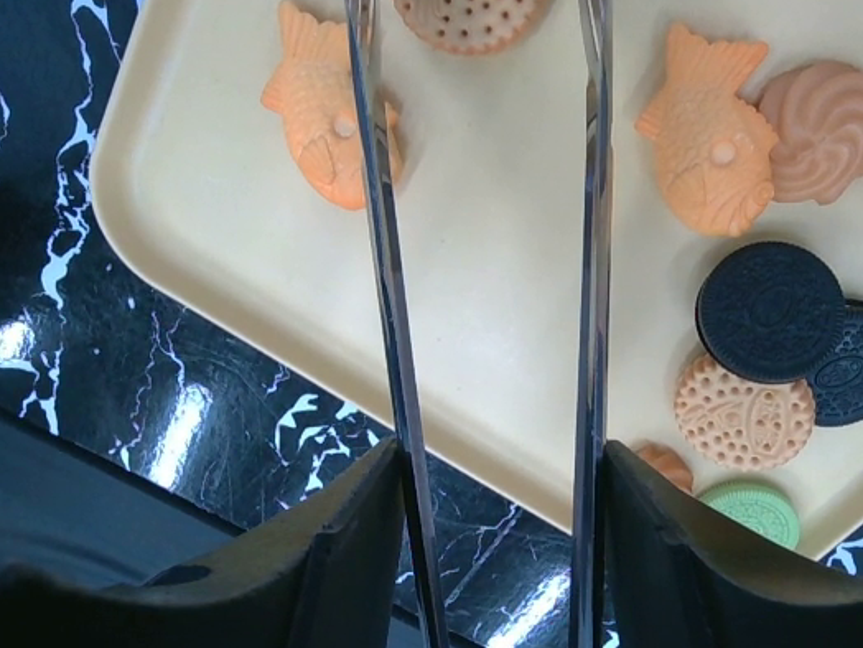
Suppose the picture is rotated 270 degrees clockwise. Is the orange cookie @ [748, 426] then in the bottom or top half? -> top
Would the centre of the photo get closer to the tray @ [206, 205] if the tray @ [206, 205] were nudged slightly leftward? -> no
